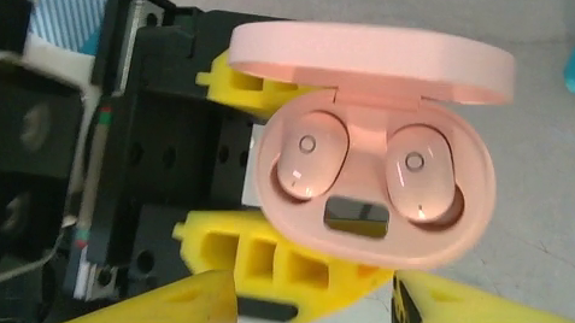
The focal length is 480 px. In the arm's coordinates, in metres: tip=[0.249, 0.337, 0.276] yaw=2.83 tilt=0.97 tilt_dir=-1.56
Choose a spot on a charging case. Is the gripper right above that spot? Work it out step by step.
Charging case: pixel (368, 168)
Going straight down, the gripper lands at: (368, 304)
Error right in the image: about 0.009 m
Error up in the image: about 0.029 m
Image right, in the arm's axes = (cos(yaw), sin(yaw)) = (cos(2.83), sin(2.83)) = (-0.952, 0.307)
Image up, in the arm's axes = (-sin(yaw), cos(yaw)) = (-0.307, -0.952)
Move = error right * image right + error up * image up = 0.009 * (-0.952, 0.307) + 0.029 * (-0.307, -0.952) = (-0.017, -0.025) m
Target = tip + move = (0.249, 0.337) + (-0.017, -0.025) = (0.232, 0.312) m
Length of the move = sqrt((-0.017)^2 + (-0.025)^2) = 0.030 m
Lined up (within 0.02 m)? 0.030 >= 0.02, so no
